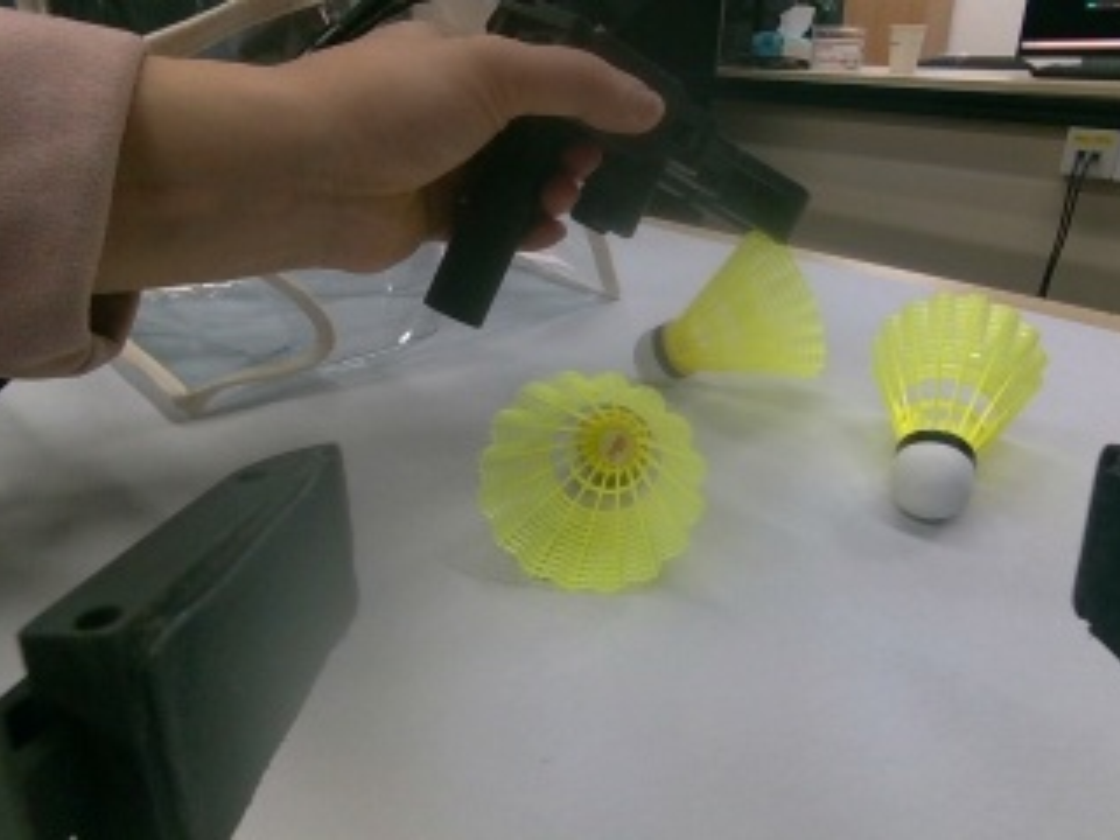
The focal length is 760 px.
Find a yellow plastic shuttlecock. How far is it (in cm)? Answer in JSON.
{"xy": [593, 463], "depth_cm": 25.9}
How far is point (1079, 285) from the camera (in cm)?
147.8
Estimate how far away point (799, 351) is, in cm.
32.0
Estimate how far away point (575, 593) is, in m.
0.224
